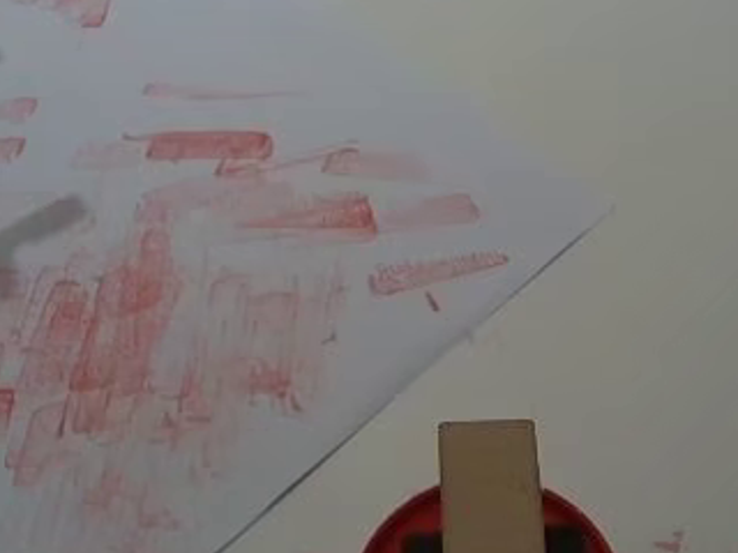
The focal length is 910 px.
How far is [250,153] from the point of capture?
30.5cm

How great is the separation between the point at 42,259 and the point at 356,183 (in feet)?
0.330

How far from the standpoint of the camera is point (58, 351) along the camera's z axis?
0.278m

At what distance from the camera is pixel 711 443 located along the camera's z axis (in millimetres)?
232

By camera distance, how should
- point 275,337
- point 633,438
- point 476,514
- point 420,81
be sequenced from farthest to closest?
point 420,81
point 275,337
point 633,438
point 476,514

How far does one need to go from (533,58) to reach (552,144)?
3.8cm

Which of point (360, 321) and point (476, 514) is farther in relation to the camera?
point (360, 321)

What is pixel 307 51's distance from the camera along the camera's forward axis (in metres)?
0.324

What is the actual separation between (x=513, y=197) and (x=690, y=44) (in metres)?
0.088

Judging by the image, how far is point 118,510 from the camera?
0.250 m

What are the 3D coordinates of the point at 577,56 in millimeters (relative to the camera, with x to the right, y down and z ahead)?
(72, -75, 309)

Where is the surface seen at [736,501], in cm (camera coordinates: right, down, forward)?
(9.5, 5.8, 22.4)

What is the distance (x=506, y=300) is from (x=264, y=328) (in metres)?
0.071

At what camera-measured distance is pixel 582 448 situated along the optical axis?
0.239 metres

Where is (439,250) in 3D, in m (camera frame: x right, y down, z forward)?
(0.022, -0.008, 0.277)

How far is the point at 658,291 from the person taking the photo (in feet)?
0.845

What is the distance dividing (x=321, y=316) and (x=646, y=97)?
0.130 metres

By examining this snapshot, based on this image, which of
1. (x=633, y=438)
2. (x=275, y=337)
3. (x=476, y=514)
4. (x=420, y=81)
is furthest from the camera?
(x=420, y=81)

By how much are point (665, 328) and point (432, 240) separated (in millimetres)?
75

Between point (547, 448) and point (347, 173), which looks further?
point (347, 173)

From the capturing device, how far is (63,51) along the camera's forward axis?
1.118 feet

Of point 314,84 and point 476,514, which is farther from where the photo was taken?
point 314,84

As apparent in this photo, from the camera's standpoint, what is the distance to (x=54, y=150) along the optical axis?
31.8 cm
